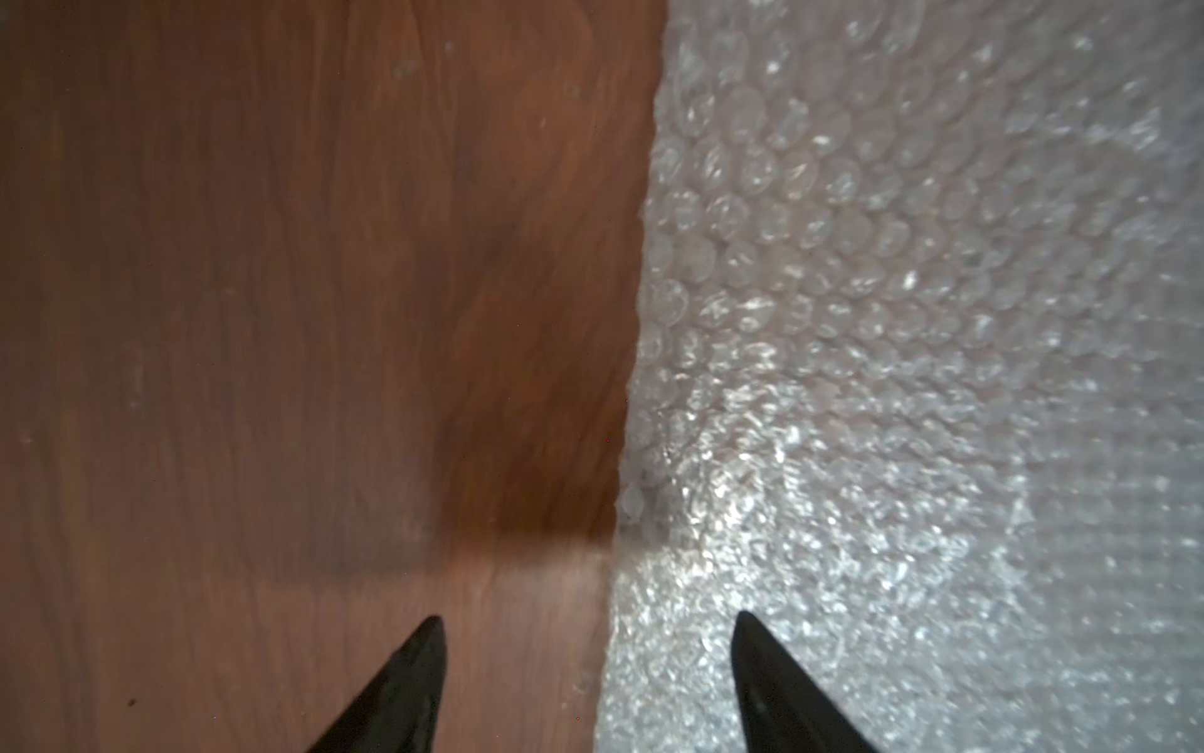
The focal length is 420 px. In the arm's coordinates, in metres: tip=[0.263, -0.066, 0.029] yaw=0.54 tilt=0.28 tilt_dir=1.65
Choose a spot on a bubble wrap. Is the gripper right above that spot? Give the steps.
Bubble wrap: pixel (913, 456)
Spot straight below the gripper: (586, 575)
Offset right in the picture ≈ 0.085 m
Offset up in the picture ≈ 0.029 m
Picture right, in the arm's axes = (cos(yaw), sin(yaw)) = (cos(0.54), sin(0.54)) = (0.858, 0.514)
Picture up, in the arm's axes = (-sin(yaw), cos(yaw)) = (-0.514, 0.858)
Move = offset right × picture right + offset up × picture up = 0.085 × (0.858, 0.514) + 0.029 × (-0.514, 0.858) = (0.058, 0.069) m
New position = tip + move = (0.263, -0.066) + (0.058, 0.069) = (0.321, 0.003) m
Length of the move = √(0.058² + 0.069²) = 0.090 m
Lined up (within 0.02 m)? 0.090 ≥ 0.02, so no
